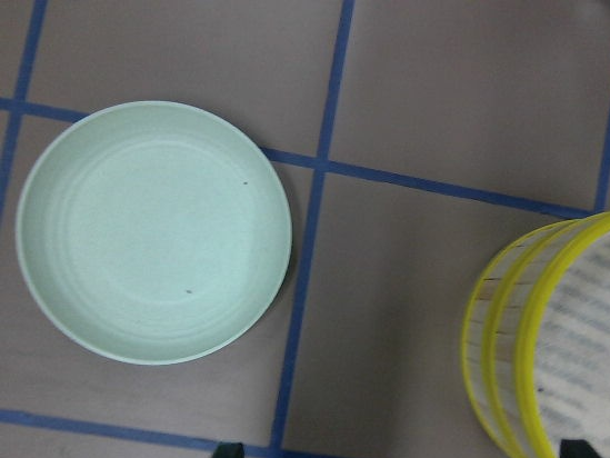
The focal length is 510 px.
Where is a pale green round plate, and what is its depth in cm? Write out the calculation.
Pixel: (153, 222)
Edge pixels: (17, 232), (290, 232)
Size in the image = 290 - 17 = 273 px
Real size ≈ 20.1 cm
Depth = focal length · real size / size in the image = 510 · 20.1 / 273 = 37.5 cm
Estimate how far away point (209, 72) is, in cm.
42.0
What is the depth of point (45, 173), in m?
0.387
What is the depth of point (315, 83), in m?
0.430
